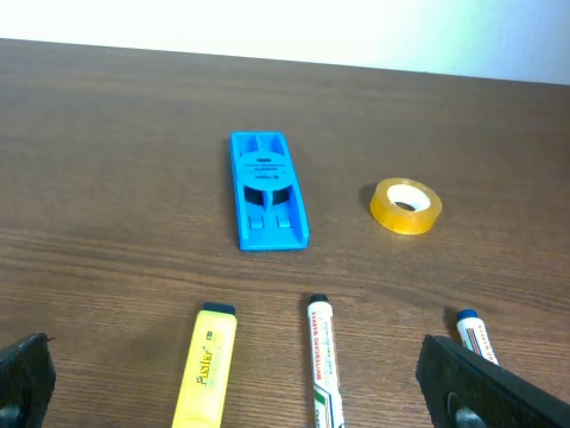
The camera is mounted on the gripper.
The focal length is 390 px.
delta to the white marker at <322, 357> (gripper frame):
5.0 cm to the right / 10.4 cm down / 10.3 cm forward
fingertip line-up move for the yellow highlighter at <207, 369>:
1.9 cm to the left / 10.3 cm down
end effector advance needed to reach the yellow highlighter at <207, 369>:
9.3 cm
